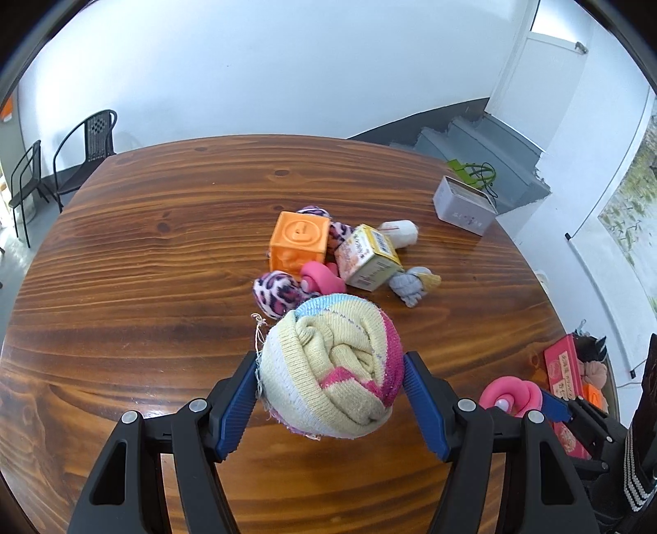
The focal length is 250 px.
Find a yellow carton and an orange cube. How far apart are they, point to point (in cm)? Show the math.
Yellow carton: pixel (368, 260), depth ≈ 24.7 cm
Orange cube: pixel (299, 236), depth ≈ 24.8 cm
Gap in the image plane ≈ 7.2 cm
Depth gap = 24.8 - 24.7 = 0.1 cm
Total distance = √(gap in the image plane² + depth gap²) = √(7.2² + 0.1²) = 7.2 cm
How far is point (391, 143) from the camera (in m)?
1.665
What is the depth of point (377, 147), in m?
0.587
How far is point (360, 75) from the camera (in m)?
1.222
